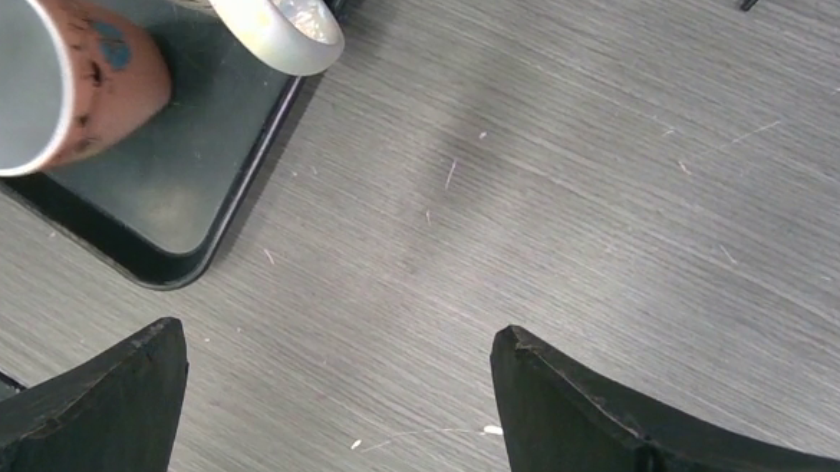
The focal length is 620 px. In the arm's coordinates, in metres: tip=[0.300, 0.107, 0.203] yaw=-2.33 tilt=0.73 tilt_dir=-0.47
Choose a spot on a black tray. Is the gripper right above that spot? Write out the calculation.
Black tray: pixel (144, 201)
Going straight down, the gripper lands at: (432, 230)
Offset right in the image ≈ -0.174 m
Offset up in the image ≈ 0.011 m
Image right, in the arm's axes = (cos(yaw), sin(yaw)) = (cos(-2.33), sin(-2.33)) = (-0.688, -0.725)
Image up, in the arm's axes = (-sin(yaw), cos(yaw)) = (0.725, -0.688)
Move = offset right × image right + offset up × image up = -0.174 × (-0.688, -0.725) + 0.011 × (0.725, -0.688) = (0.128, 0.119) m
New position = tip + move = (0.300, 0.107) + (0.128, 0.119) = (0.428, 0.226) m
Length of the move = √(0.128² + 0.119²) = 0.175 m
Lined up (within 0.02 m)? 0.175 ≥ 0.02, so no
